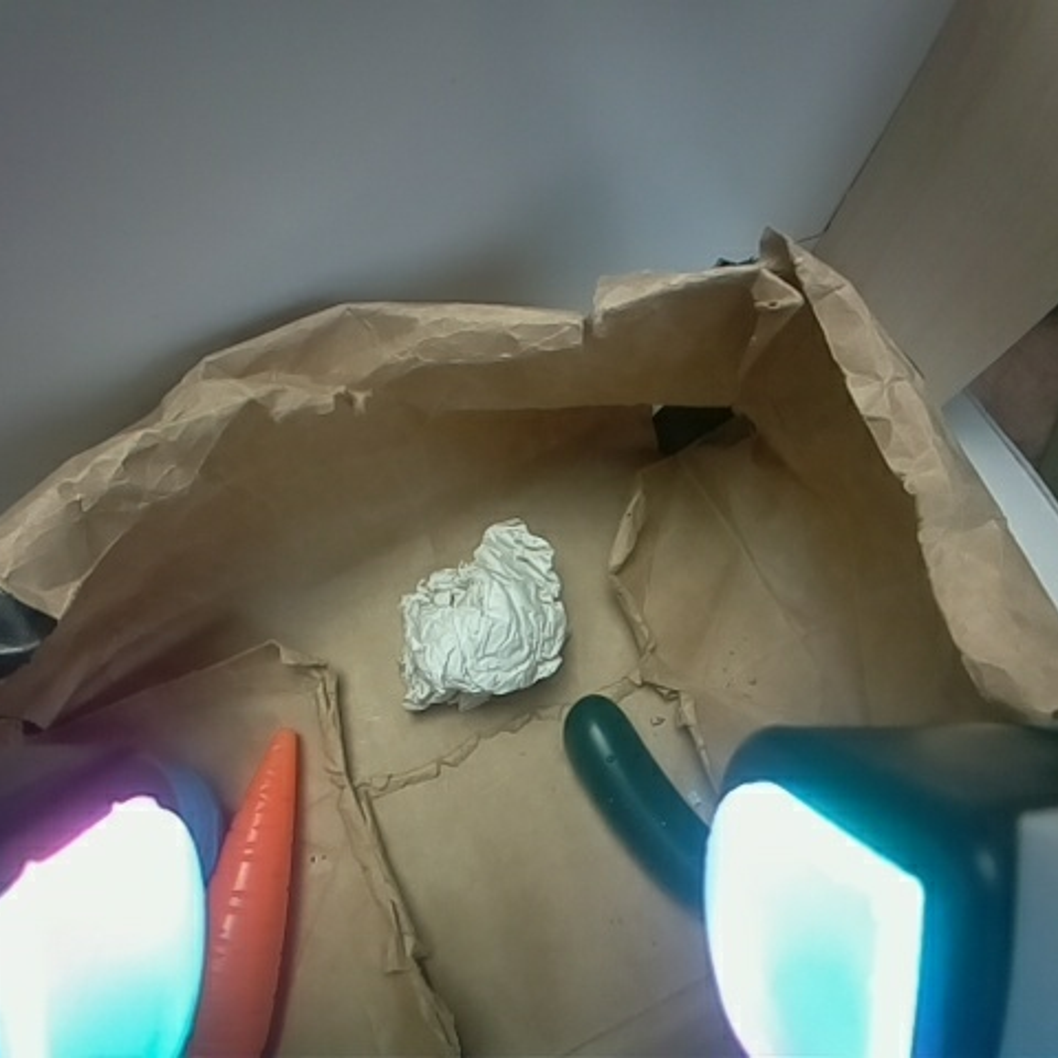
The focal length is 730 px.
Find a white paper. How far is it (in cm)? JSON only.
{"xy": [486, 616], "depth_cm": 20.2}
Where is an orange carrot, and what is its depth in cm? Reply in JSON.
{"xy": [252, 904], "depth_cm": 19.9}
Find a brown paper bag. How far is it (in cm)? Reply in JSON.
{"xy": [810, 574], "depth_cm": 23.4}
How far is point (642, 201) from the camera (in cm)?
20.6
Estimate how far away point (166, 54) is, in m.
0.12
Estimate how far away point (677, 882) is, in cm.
20.8
